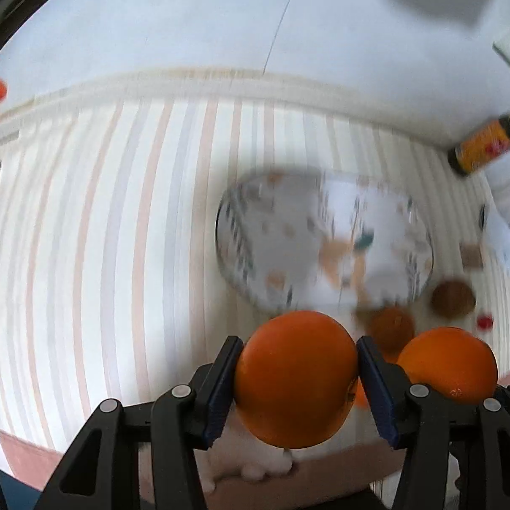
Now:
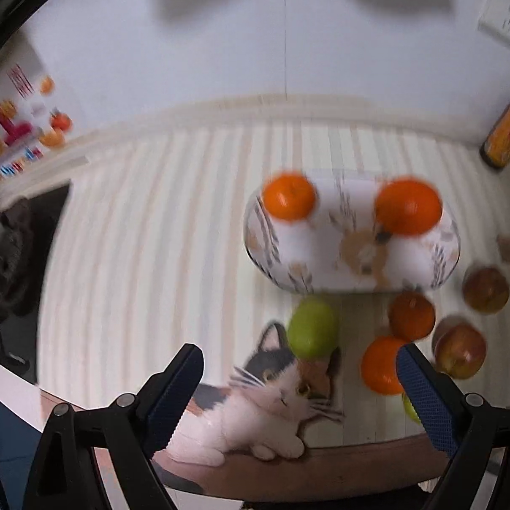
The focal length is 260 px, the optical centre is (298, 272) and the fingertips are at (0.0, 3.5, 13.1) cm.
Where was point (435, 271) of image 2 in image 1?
[410, 282]
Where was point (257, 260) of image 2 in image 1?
[229, 272]
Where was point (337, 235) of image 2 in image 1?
[315, 242]
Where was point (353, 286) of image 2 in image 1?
[334, 301]
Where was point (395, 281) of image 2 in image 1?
[375, 294]
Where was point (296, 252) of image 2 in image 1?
[273, 263]
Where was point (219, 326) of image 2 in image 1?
[189, 351]
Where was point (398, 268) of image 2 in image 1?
[377, 280]
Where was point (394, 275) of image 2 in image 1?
[373, 287]
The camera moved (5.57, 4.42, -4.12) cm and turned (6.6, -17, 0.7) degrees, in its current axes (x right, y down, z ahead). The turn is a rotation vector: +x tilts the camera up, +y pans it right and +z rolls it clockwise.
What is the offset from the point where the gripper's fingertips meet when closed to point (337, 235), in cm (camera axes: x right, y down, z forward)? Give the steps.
In image 1: (315, 242)
Lens distortion: small
Corrected for the turn = (315, 242) rotated by (-6.6, 17, -0.7) degrees = (396, 271)
Shift in x = 396 − 337 = 59 px
Pixels from centre = 396 − 298 = 98 px
Depth = (focal length × move right − pixels from centre × move ahead) ÷ shift = (260 × 5.57 − 98 × (-4.12)) ÷ 59 = (1448.2 − (-403.76)) ÷ 59 = 1851.96 ÷ 59 = 31.4 cm
Right of the camera ≈ 4.8 cm
Down from the camera ≈ -4.6 cm
Offset = (right, down, depth) − fingertips = (4.8, -4.6, 31.4) − (0.0, 3.5, 13.1) = (4.8, -8.1, 18.3) cm
Is that point where the fingertips would close? no
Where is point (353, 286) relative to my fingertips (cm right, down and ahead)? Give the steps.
In image 1: (334, 301)
Lens distortion: small
Corrected for the turn = (334, 301) rotated by (-6.6, 17, -0.7) degrees = (421, 335)
Shift in x = 421 − 353 = 68 px
Pixels from centre = 421 − 298 = 123 px
Depth = (focal length × move right − pixels from centre × move ahead) ÷ shift = (260 × 5.57 − 123 × (-4.12)) ÷ 68 = (1448.2 − (-506.76)) ÷ 68 = 1954.96 ÷ 68 = 28.7 cm
Right of the camera = (x − centre x) × depth ÷ focal length = (353 − 298) × 28.7 ÷ 260 = 6.1 cm
Down from the camera = (y − centre y) × depth ÷ focal length = (286 − 272) × 28.7 ÷ 260 = 1.5 cm
Offset = (right, down, depth) − fingertips = (6.1, 1.5, 28.7) − (0.0, 3.5, 13.1) = (6.1, -2.0, 15.6) cm
Is that point where the fingertips would close? no
